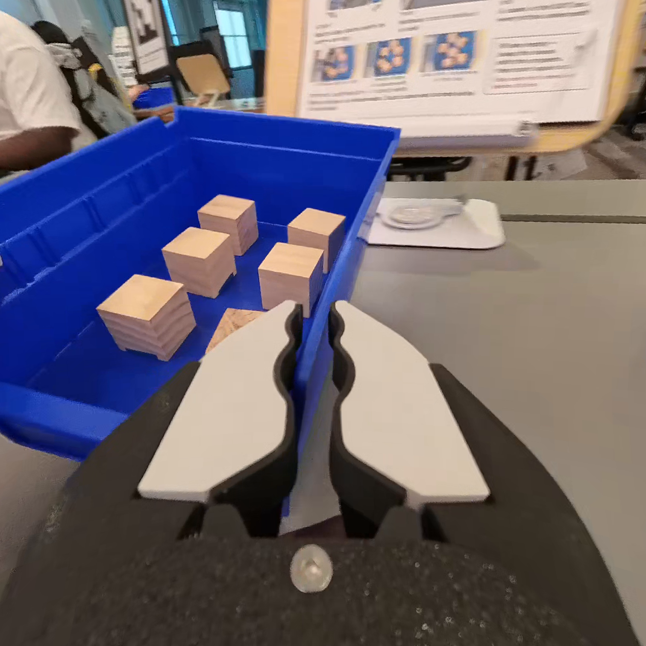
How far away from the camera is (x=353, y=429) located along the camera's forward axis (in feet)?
0.246

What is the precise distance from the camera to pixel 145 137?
291mm

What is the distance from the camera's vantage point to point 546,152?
33.1cm

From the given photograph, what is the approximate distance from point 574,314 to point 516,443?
0.989ft

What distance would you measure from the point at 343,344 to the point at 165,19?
4.102 ft

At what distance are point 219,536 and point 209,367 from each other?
0.045m

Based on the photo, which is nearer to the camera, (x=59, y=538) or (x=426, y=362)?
(x=59, y=538)

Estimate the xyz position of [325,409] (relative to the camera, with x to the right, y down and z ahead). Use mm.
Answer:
(1, 64, 248)

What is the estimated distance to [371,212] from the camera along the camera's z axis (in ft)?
0.754

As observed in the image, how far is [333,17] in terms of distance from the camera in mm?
365

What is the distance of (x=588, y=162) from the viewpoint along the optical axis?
113.23 inches

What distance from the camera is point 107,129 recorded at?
1.185 m

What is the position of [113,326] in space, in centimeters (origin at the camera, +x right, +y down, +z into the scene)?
(-13.5, 0.3, 21.8)

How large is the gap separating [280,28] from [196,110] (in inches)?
6.23

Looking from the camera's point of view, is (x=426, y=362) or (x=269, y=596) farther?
(x=426, y=362)

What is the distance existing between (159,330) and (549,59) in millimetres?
401

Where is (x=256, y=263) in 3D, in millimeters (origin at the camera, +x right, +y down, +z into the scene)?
(-62, -52, 315)

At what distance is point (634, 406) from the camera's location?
0.758 feet

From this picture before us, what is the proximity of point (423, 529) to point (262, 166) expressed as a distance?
33.9cm

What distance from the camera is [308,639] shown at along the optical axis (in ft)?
0.136
